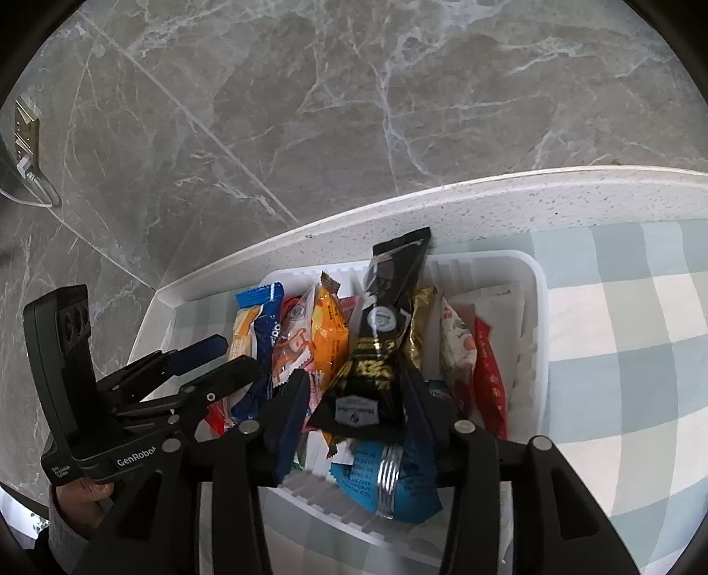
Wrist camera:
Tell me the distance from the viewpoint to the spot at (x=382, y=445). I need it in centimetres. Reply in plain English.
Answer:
I'd estimate 12.1 centimetres.
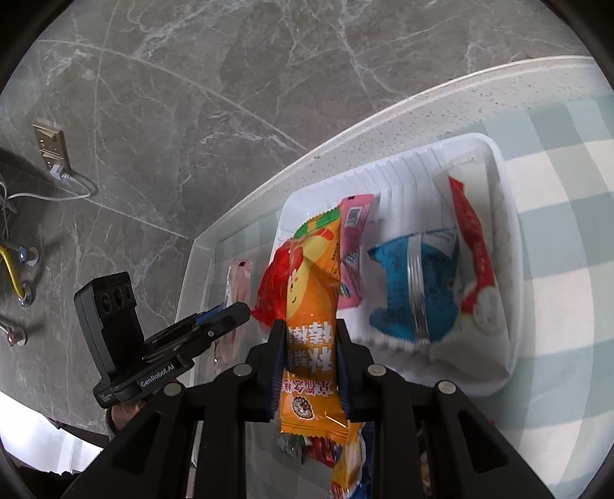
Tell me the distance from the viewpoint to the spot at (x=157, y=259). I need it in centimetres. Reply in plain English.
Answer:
I'd estimate 52.2 centimetres.
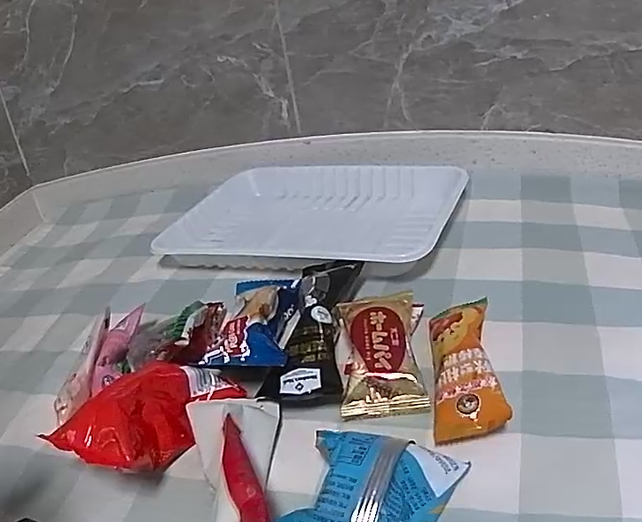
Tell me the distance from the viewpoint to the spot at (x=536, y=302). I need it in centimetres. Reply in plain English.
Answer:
I'd estimate 38.2 centimetres.
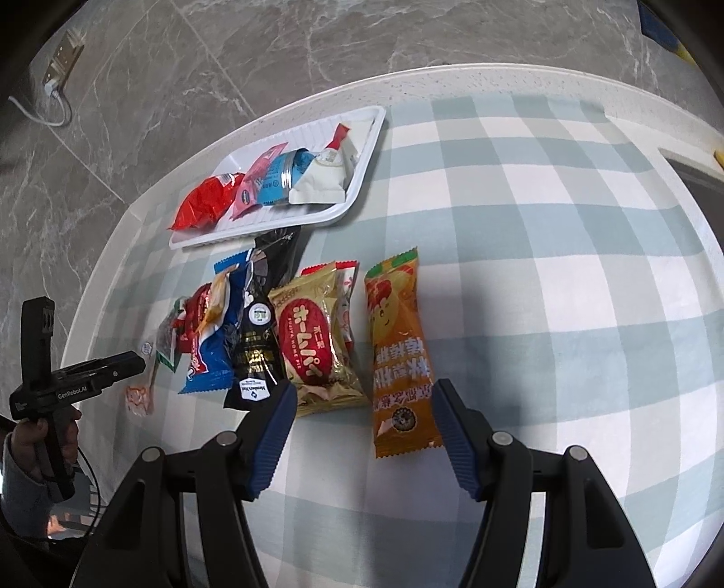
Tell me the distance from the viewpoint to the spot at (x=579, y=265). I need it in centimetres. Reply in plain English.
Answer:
I'd estimate 14.5 centimetres.
